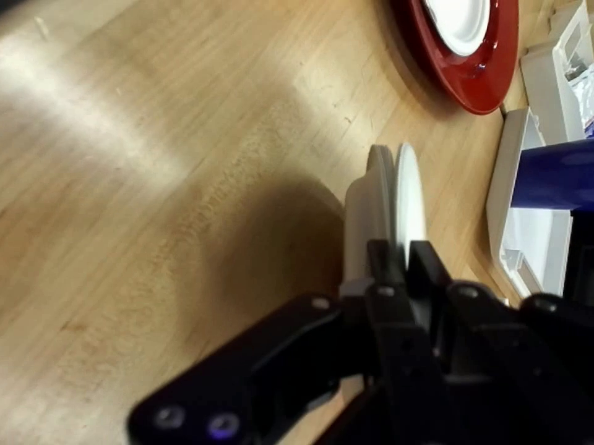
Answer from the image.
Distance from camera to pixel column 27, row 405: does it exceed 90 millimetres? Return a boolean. True
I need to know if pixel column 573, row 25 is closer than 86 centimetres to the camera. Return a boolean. True
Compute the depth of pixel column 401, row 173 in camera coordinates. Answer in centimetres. 17.9
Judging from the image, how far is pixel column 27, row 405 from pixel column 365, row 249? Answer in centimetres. 13.6
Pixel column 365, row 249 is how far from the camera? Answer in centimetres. 18.2
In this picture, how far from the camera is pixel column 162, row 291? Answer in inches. 8.1
